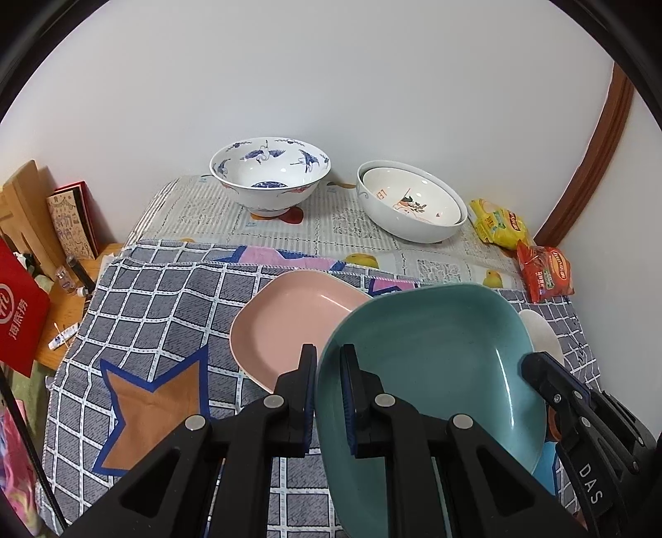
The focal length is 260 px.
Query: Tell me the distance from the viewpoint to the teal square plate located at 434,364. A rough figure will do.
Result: 14 centimeters
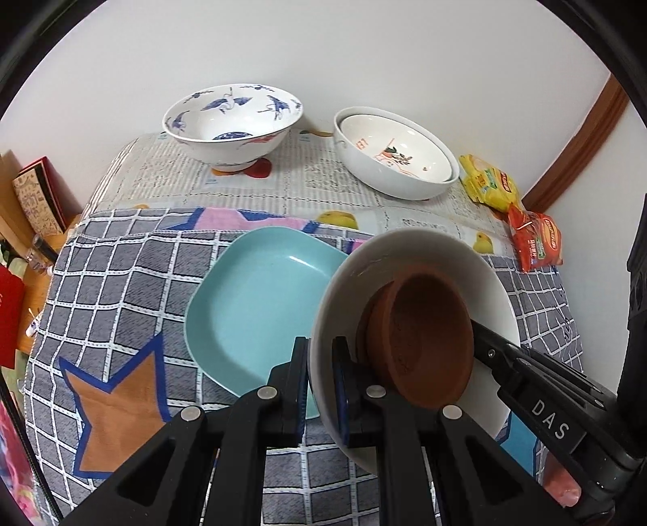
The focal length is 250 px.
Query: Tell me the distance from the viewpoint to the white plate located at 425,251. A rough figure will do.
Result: 13 centimeters
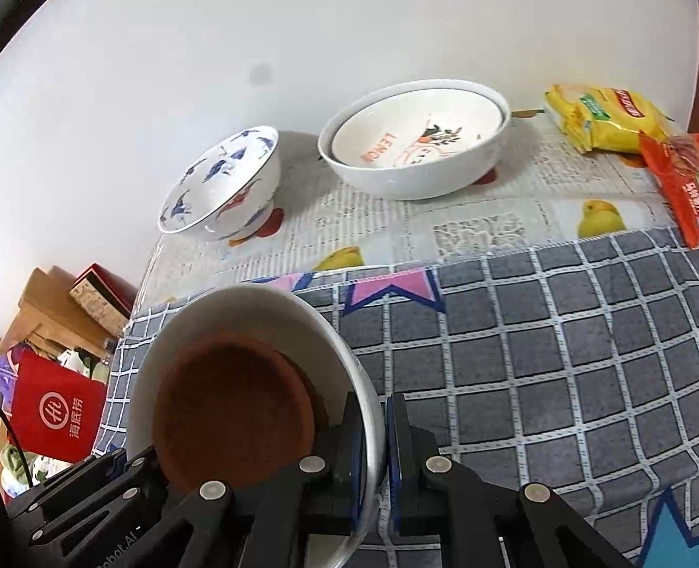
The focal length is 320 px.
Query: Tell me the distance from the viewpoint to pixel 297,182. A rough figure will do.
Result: 41 centimeters
